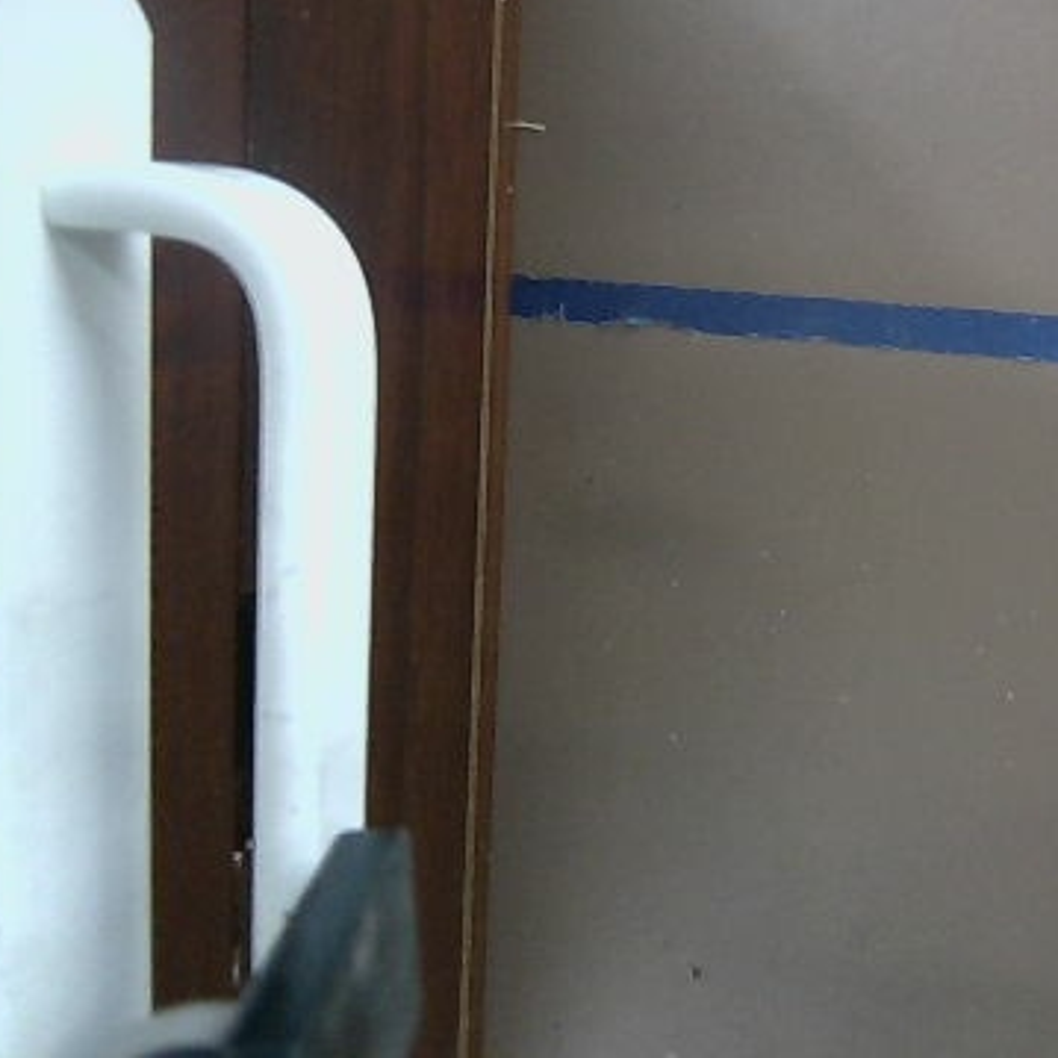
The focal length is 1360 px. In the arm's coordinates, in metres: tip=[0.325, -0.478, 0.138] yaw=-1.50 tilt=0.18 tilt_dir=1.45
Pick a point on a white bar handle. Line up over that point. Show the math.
White bar handle: pixel (66, 190)
Where the gripper would land: (887, 583)
Offset right in the image ~ -0.073 m
Offset up in the image ~ 0.077 m
Image right, in the arm's axes = (cos(yaw), sin(yaw)) = (cos(-1.50), sin(-1.50)) = (0.071, -0.997)
Image up, in the arm's axes = (-sin(yaw), cos(yaw)) = (0.997, 0.071)
Move = offset right * image right + offset up * image up = -0.073 * (0.071, -0.997) + 0.077 * (0.997, 0.071) = (0.072, 0.078) m
New position = tip + move = (0.325, -0.478) + (0.072, 0.078) = (0.397, -0.400) m
Length of the move = sqrt(0.072**2 + 0.078**2) = 0.106 m
Lined up before the move (within 0.02 m)? 0.106 >= 0.02, so no
